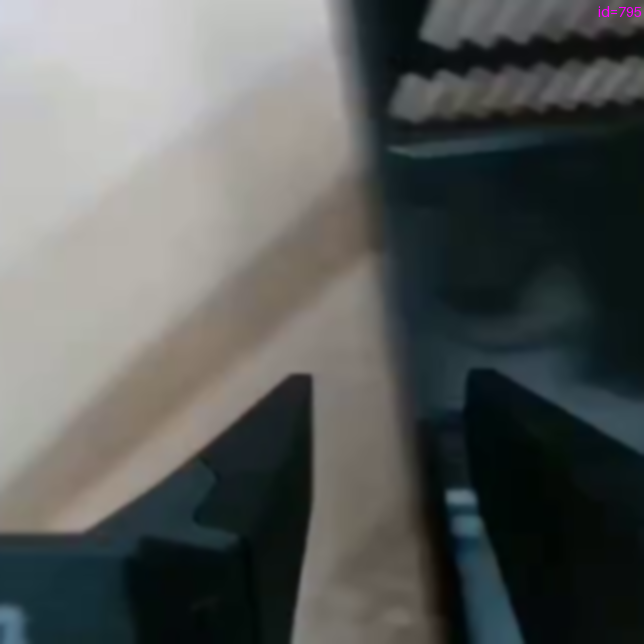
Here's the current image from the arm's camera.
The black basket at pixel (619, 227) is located 88 mm from the end effector's fingertips.
